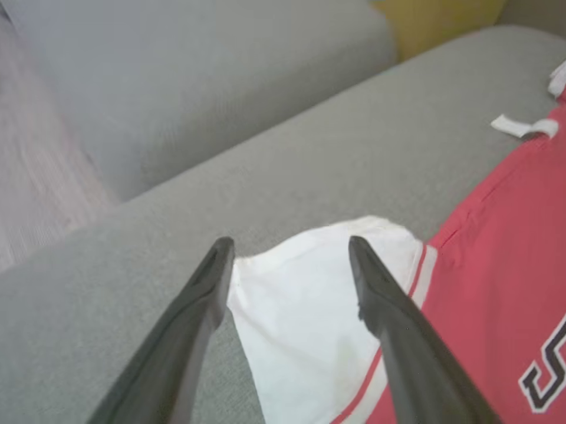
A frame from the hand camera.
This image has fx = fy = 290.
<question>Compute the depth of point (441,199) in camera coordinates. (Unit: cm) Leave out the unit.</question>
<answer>24.1</answer>
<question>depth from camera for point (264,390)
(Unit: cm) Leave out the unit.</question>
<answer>16.5</answer>
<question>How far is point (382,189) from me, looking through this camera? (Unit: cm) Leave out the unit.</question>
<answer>24.9</answer>
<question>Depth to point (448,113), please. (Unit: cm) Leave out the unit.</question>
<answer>31.1</answer>
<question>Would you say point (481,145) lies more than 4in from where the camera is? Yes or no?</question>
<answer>Yes</answer>
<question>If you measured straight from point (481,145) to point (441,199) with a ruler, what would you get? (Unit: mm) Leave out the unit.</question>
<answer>94</answer>
